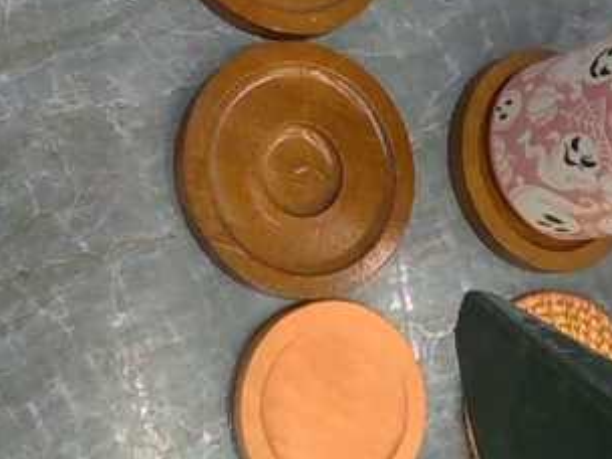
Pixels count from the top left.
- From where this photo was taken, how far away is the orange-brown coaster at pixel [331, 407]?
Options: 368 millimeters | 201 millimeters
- 368 millimeters
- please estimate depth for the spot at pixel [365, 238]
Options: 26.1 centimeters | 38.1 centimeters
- 38.1 centimeters
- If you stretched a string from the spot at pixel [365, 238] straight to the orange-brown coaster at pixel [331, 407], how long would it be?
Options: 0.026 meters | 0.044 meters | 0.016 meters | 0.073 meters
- 0.073 meters
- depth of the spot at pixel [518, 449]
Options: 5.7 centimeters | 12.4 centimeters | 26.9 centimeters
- 12.4 centimeters
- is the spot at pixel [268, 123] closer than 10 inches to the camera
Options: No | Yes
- No
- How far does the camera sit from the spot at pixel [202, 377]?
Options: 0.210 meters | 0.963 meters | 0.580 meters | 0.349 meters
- 0.349 meters
